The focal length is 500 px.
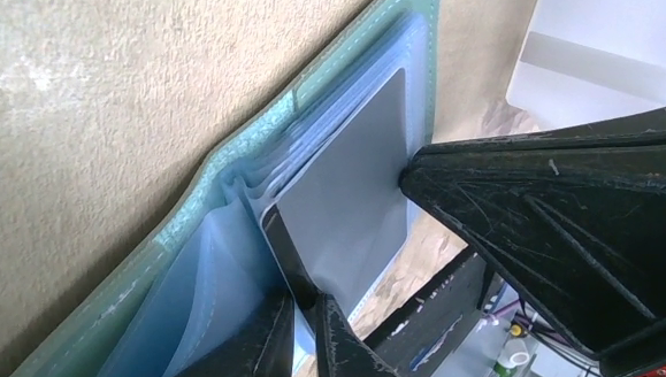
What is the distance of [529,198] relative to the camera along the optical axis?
14.1cm

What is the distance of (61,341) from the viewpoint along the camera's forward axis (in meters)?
0.085

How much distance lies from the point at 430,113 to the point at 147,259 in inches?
4.38

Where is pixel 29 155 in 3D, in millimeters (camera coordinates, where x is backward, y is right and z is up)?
(-73, -45, 5)

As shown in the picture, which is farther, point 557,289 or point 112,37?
point 557,289

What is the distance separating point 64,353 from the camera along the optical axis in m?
0.086

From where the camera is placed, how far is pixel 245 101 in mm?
106

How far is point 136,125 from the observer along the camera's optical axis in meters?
0.086

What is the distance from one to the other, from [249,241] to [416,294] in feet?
0.664

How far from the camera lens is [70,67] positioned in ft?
0.239

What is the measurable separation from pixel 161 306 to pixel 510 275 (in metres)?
0.103

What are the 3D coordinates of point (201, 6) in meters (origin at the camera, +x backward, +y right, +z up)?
(-0.088, -0.023, 0.032)

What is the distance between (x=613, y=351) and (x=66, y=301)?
145mm

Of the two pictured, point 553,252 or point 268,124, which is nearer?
point 268,124

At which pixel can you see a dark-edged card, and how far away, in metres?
[346, 200], 0.142 metres

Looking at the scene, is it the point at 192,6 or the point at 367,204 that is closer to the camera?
the point at 192,6

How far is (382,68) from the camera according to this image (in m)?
0.134

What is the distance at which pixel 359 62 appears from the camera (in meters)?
0.130
